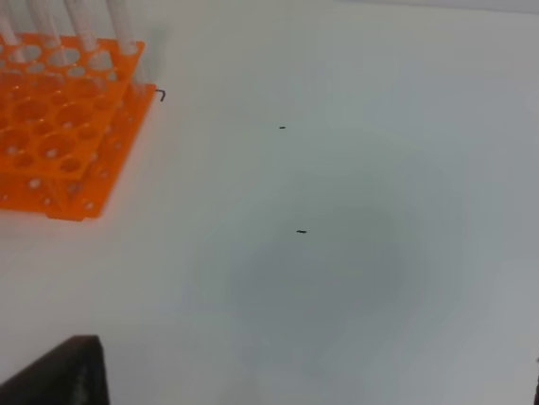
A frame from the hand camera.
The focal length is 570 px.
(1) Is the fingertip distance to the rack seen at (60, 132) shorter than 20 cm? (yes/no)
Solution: no
